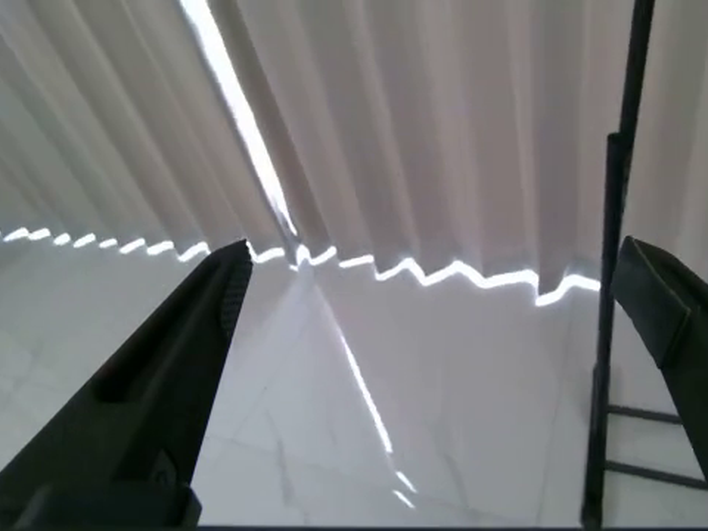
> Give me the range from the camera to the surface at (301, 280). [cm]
Roughly 171.7 centimeters
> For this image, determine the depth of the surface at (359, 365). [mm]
Roughly 1380 millimeters
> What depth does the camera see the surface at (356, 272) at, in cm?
Roughly 167.3 centimeters
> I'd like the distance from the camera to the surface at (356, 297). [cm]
Roughly 158.7 centimeters
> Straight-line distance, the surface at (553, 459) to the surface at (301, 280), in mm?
Roughly 1001 millimeters
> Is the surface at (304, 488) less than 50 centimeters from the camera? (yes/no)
No
